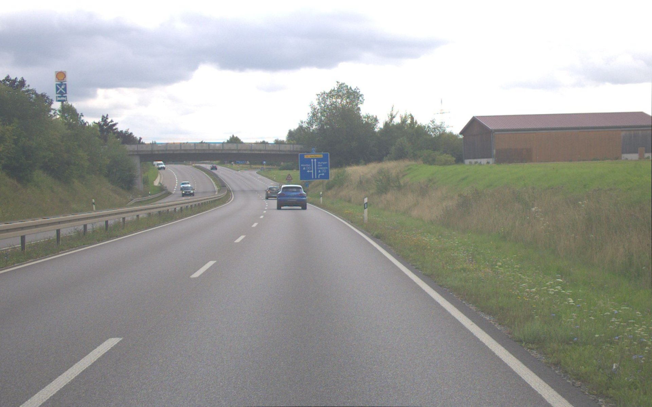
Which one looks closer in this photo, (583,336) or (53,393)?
(53,393)

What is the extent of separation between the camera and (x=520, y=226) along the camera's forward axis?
105ft

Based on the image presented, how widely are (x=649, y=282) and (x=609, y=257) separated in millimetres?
3209

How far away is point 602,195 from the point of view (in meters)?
30.2

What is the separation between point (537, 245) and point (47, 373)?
796 inches

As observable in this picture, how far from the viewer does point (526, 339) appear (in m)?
11.3

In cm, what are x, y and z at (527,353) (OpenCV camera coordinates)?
(184, 139, 1053)

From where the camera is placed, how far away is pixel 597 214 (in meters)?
25.4

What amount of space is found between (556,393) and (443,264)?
12.8 meters

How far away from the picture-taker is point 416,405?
26.6 feet

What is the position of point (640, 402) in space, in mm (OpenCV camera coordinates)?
(2203, 1402, 8097)

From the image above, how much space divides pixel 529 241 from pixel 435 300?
1460cm

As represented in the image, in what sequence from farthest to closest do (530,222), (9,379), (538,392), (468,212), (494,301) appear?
(468,212), (530,222), (494,301), (9,379), (538,392)

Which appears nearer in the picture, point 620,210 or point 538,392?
point 538,392

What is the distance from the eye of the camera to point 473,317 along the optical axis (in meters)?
13.4

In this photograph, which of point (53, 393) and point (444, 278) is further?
point (444, 278)

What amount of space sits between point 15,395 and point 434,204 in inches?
1938

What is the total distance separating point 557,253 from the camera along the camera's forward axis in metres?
25.5

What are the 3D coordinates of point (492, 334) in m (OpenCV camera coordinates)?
(1.72, 1.37, 11.86)

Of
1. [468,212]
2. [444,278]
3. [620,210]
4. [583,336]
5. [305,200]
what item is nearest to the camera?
[583,336]

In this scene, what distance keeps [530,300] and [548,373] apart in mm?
5364

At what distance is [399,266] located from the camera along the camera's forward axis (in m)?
21.7

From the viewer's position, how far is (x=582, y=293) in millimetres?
16910
